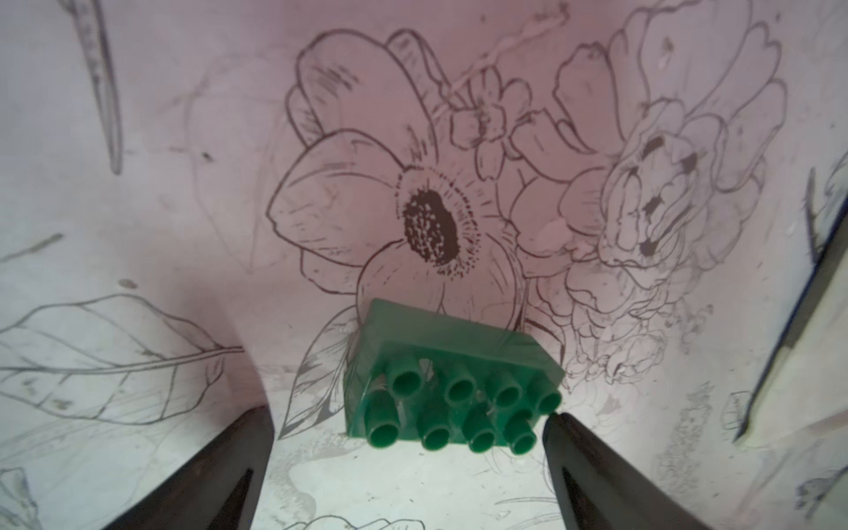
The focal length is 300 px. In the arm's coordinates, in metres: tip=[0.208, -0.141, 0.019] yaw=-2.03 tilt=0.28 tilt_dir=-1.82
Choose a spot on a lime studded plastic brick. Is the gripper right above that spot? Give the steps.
Lime studded plastic brick: at (445, 380)
Where the gripper would land: (401, 396)
Offset right in the picture ≈ 0.007 m
Offset up in the picture ≈ 0.026 m
Picture right, in the arm's axes = (cos(yaw), sin(yaw)) = (cos(-2.03), sin(-2.03)) = (-0.443, -0.896)
Picture up, in the arm's axes = (-sin(yaw), cos(yaw)) = (0.896, -0.443)
Move = offset right × picture right + offset up × picture up = 0.007 × (-0.443, -0.896) + 0.026 × (0.896, -0.443) = (0.020, -0.018) m
Target = tip + move = (0.208, -0.141) + (0.020, -0.018) = (0.228, -0.159) m
Length of the move = √(0.020² + (-0.018)²) = 0.027 m
Lined up (within 0.02 m)? 0.027 ≥ 0.02, so no
